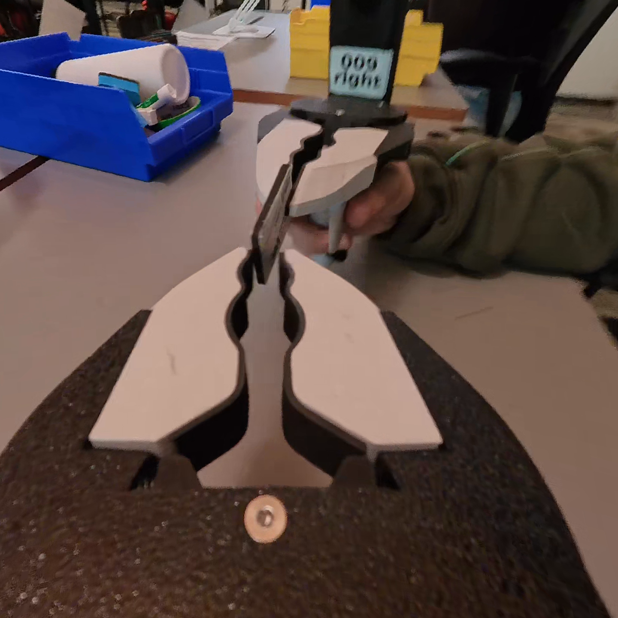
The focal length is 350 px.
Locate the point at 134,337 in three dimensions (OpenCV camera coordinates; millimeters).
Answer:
(-43, 7, 81)

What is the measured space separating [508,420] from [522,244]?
160mm

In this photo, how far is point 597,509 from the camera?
0.671 feet

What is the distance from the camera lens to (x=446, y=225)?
293 millimetres

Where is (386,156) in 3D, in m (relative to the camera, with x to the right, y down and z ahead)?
(0.038, -0.078, 0.175)

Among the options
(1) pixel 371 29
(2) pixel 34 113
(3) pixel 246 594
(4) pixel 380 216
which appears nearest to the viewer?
(3) pixel 246 594

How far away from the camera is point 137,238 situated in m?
0.31

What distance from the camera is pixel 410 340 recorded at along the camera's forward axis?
89mm

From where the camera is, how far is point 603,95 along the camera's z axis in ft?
10.82

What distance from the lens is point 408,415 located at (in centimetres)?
7.2

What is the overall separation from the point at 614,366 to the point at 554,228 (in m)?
0.11

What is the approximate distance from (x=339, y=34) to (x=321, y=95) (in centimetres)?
45.9

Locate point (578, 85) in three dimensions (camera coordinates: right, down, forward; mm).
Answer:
(2386, -2027, 3254)

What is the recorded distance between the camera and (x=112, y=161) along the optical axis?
1.206 feet

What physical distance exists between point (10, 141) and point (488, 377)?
1.919ft

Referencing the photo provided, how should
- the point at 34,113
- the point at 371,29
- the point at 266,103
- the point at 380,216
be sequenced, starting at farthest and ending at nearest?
the point at 266,103 > the point at 34,113 > the point at 380,216 > the point at 371,29

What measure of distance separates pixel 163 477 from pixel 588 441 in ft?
0.84

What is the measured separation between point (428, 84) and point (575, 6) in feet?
1.32

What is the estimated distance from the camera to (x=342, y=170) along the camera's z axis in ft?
0.51

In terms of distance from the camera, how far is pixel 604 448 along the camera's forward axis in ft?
0.75

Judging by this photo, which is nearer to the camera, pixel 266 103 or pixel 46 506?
pixel 46 506

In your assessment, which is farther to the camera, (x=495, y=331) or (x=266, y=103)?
(x=266, y=103)

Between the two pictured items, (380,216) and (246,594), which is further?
(380,216)
